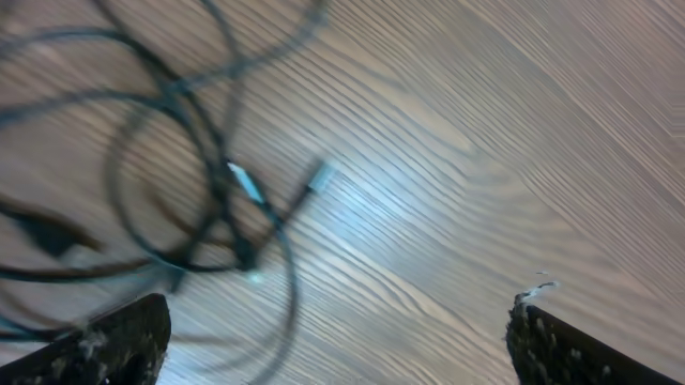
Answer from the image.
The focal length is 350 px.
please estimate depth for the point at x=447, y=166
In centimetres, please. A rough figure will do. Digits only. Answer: 28
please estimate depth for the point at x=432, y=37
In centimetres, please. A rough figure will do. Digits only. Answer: 27
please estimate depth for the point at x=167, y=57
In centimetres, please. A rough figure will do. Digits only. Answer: 22
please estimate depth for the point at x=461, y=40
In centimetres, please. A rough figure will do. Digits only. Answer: 27
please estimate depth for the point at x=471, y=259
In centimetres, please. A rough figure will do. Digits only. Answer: 29
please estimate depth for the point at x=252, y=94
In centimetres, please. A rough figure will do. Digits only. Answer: 24
